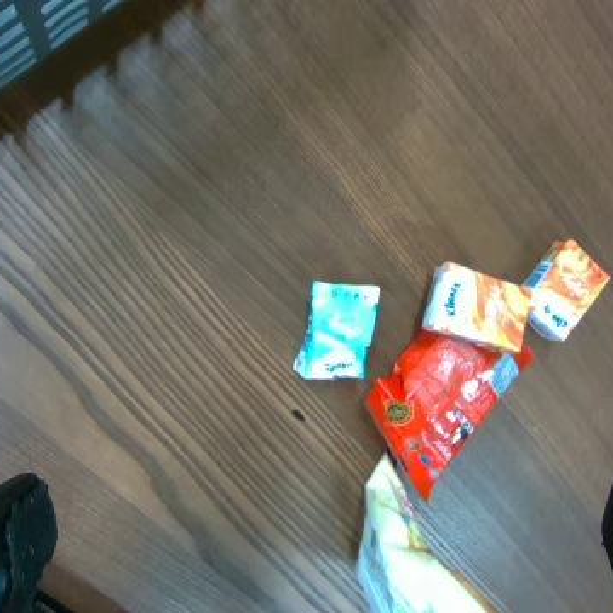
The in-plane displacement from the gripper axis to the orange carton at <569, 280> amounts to 203 mm right and 112 mm down.
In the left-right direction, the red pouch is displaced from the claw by 80 mm right.
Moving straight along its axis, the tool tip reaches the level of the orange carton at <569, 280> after 360 mm.
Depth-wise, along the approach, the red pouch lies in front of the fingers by 283 mm.
